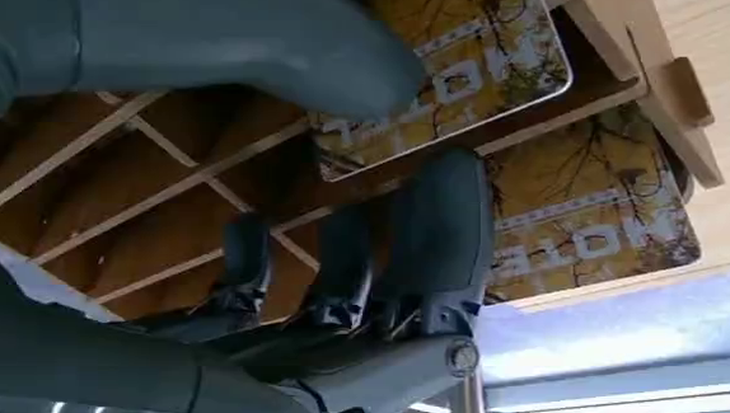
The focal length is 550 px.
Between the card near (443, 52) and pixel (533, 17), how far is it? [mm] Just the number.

21

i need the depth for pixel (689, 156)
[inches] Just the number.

5.6

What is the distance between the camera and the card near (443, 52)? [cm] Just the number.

13.1

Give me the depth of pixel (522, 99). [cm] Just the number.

12.0

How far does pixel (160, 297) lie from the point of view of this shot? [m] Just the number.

0.247

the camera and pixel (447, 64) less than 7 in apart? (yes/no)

yes

